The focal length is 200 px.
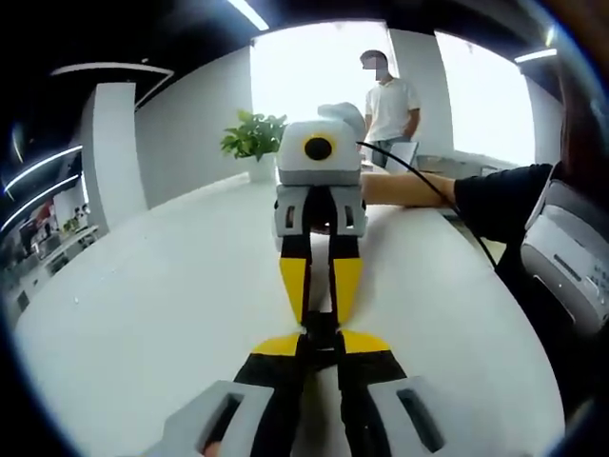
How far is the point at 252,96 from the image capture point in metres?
1.839

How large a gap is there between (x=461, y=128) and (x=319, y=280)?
267.5cm

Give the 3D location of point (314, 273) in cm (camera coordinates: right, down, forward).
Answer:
(0.0, 3.5, 20.2)

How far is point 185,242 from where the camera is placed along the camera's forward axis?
32.0cm

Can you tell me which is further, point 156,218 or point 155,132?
point 155,132

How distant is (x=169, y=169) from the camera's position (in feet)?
7.400

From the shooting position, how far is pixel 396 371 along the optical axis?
64 millimetres

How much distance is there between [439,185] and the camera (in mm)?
319

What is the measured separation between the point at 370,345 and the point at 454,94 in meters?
2.799

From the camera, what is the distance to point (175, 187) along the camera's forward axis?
93.36 inches

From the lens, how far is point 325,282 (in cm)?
18.8

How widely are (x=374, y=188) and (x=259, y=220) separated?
21.6 cm

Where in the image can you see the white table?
[144,314]

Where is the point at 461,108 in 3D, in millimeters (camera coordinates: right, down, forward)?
(1784, -1583, 1539)

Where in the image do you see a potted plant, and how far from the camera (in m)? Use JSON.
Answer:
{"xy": [253, 137], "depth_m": 0.769}

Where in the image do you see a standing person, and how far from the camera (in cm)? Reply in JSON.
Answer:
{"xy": [390, 110], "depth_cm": 114.5}

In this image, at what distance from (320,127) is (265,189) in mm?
532

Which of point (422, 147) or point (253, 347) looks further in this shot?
point (422, 147)

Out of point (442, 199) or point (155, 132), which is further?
point (155, 132)

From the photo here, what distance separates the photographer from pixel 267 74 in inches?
67.19
